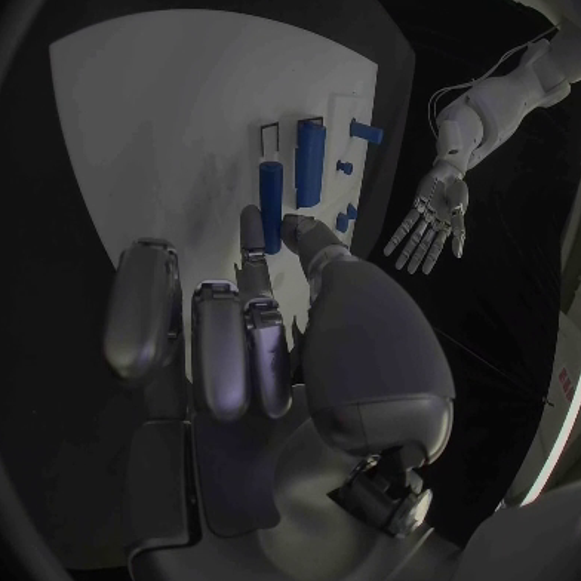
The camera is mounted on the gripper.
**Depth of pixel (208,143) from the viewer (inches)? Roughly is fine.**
4 in

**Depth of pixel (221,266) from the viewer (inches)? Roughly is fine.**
6 in

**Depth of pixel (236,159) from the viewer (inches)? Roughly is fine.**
5 in

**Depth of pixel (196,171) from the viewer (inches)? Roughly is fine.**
4 in

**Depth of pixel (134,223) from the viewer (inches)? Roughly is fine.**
4 in

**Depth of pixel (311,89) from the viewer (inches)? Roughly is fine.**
6 in

